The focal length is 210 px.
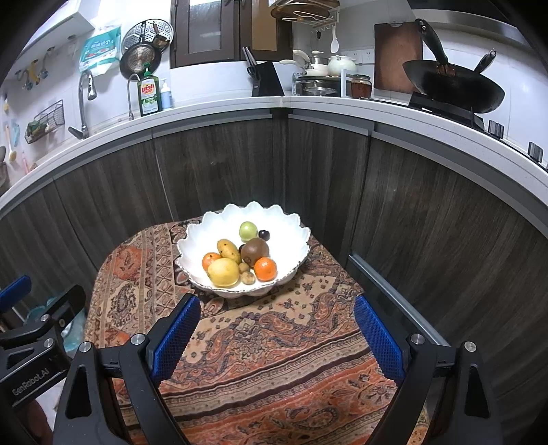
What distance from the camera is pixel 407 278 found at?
1.309 ft

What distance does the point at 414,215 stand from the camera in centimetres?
34.6

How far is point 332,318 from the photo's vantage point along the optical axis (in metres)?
0.346

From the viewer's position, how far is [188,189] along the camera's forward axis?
0.658m

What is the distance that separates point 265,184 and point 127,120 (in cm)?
85.1

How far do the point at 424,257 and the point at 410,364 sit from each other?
1.247ft

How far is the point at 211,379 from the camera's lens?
0.850 ft

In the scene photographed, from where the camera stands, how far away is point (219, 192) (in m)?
0.719

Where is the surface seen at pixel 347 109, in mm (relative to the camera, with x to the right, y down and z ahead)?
(154, -275, 384)

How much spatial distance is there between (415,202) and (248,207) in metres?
0.400

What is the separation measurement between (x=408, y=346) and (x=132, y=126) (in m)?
0.699

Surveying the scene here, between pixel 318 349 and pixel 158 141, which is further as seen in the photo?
pixel 158 141

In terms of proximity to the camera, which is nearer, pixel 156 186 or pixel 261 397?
pixel 261 397

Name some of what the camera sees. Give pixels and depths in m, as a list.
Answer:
- small mango (228, 250): 0.435 m
- green fruit (248, 231): 0.498 m
- patterned cloth (274, 342): 0.316 m
- white scalloped bowl (206, 236): 0.503 m
- kiwi (255, 252): 0.423 m
- lemon (223, 272): 0.376 m

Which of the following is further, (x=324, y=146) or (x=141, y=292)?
(x=324, y=146)

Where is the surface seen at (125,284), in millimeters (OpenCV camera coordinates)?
(-365, 117, 401)

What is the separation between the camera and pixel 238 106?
0.560 meters

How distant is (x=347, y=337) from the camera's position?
31.1cm
